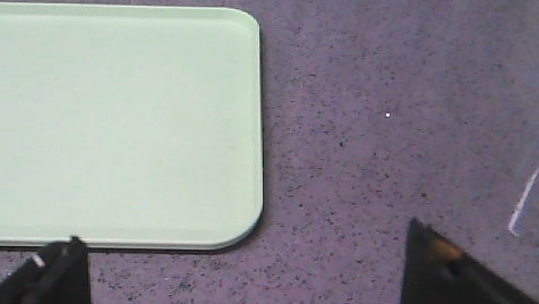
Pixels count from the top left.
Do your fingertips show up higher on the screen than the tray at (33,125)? no
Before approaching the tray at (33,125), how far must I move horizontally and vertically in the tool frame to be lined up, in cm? 15.3 centimeters left, 7.6 centimeters down
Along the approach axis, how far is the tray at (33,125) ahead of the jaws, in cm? 29.2 centimeters
